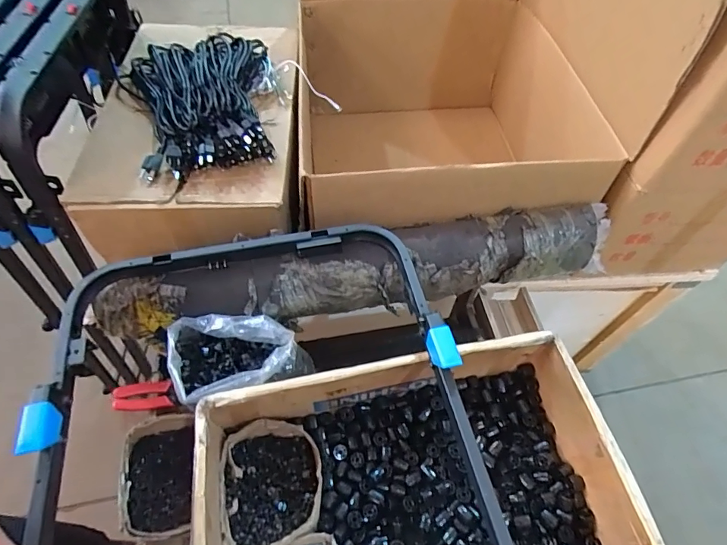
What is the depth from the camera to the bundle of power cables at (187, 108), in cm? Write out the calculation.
Edges: (118, 81), (264, 81)
Actual size across the line of sight ~ 26.8 cm
Size in pixels = 264 - 118 = 146 px
Focal length ~ 440 px
Distance = focal length * actual size / size in pixels = 440 * 26.8 / 146 = 80.8 cm
